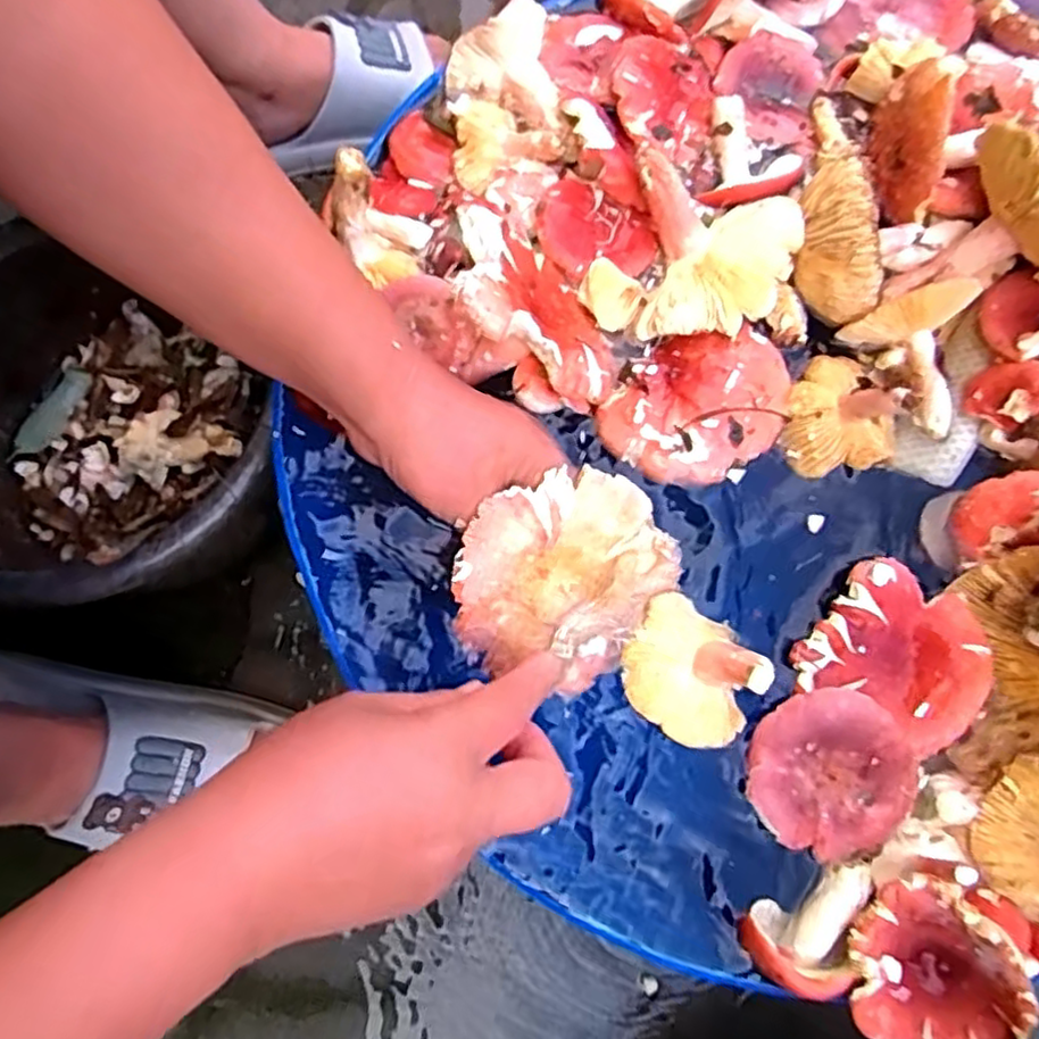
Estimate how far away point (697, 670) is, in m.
0.330
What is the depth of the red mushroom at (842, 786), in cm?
33.8
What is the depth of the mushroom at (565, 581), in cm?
37.1
